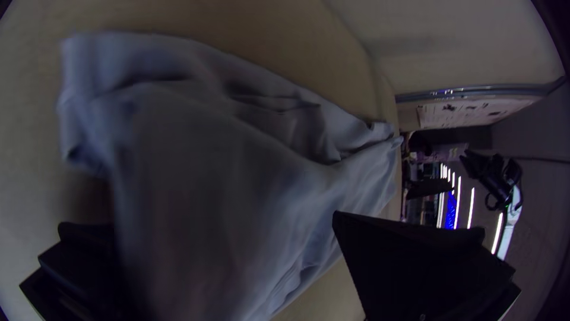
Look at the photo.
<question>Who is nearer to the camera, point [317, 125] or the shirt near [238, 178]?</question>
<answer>the shirt near [238, 178]</answer>
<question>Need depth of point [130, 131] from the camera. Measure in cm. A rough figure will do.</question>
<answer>8 cm</answer>
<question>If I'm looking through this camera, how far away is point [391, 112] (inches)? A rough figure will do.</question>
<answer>24 in</answer>
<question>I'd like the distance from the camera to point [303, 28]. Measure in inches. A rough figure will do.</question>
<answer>8 in</answer>
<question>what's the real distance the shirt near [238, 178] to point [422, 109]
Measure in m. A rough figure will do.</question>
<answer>1.31 m</answer>
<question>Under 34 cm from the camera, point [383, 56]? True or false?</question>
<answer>false</answer>
